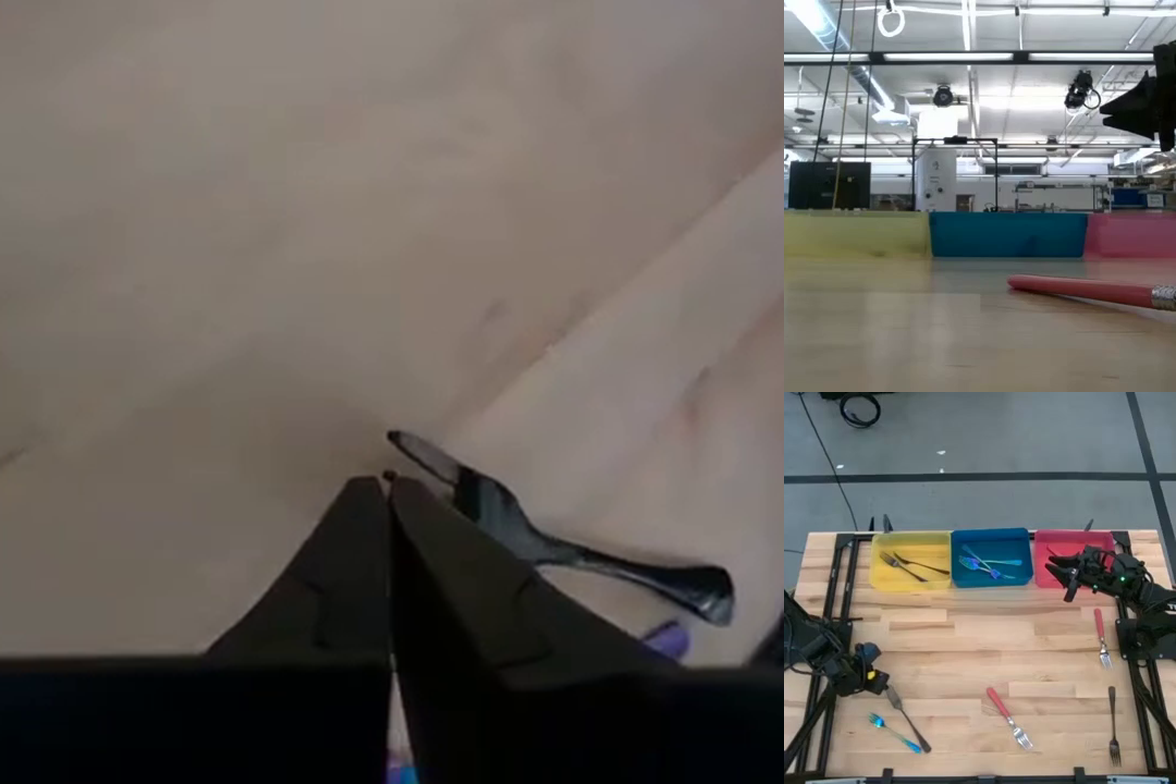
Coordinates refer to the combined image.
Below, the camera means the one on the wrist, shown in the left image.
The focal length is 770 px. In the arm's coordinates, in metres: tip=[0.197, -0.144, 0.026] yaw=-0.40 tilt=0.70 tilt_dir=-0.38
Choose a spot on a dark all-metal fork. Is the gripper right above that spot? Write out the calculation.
Dark all-metal fork: pixel (572, 550)
Going straight down, the gripper lands at: (258, 445)
Gap right in the image ≈ 0.095 m
Gap up in the image ≈ -0.055 m
Image right, in the arm's axes = (cos(yaw), sin(yaw)) = (cos(-0.40), sin(-0.40)) = (0.921, -0.389)
Image up, in the arm's axes = (-sin(yaw), cos(yaw)) = (0.389, 0.921)
Move = gap right × image right + gap up × image up = 0.095 × (0.921, -0.389) + (-0.055) × (0.389, 0.921) = (0.066, -0.088) m
Target = tip + move = (0.197, -0.144) + (0.066, -0.088) = (0.263, -0.232) m
Length of the move = √(0.066² + (-0.088)²) = 0.110 m
Lined up (within 0.02 m)? 0.110 ≥ 0.02, so no
